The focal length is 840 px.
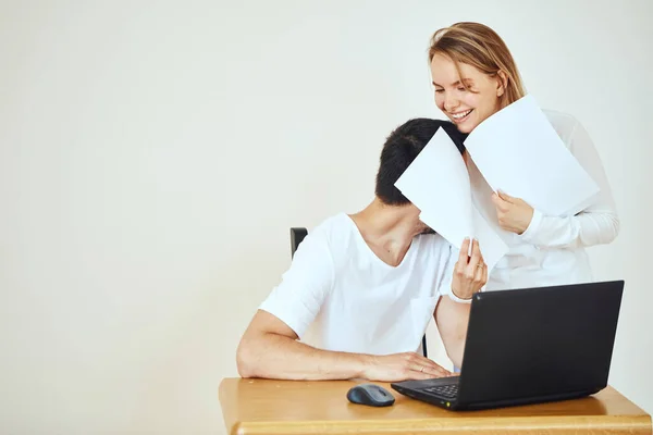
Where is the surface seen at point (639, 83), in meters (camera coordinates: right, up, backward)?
(1.27, 0.54, -3.40)

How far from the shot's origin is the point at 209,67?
309cm

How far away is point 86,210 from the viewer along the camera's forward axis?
3006 millimetres

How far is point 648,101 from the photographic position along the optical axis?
340cm

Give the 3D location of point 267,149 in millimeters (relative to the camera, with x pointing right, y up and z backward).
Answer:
(-222, 255, -3143)

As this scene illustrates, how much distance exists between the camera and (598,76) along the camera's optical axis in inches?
133

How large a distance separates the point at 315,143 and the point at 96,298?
3.24ft

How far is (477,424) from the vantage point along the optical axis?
1.37 m

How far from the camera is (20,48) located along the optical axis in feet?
9.68

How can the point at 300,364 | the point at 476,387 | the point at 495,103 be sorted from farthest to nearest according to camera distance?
1. the point at 495,103
2. the point at 300,364
3. the point at 476,387

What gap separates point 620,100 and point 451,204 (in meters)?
1.88

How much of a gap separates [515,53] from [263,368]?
6.78ft

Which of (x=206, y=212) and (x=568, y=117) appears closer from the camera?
(x=568, y=117)

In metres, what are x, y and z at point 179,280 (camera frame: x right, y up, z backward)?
(-0.54, -0.23, -3.10)

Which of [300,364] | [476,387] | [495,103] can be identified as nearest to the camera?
[476,387]

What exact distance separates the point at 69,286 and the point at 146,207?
393 mm

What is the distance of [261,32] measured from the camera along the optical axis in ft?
10.2

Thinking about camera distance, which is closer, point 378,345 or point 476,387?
point 476,387

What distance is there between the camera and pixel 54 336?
3.01m

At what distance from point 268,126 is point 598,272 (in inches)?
57.5

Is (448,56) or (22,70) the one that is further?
(22,70)

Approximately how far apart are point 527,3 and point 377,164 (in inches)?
34.9

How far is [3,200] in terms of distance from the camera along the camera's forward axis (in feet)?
9.66
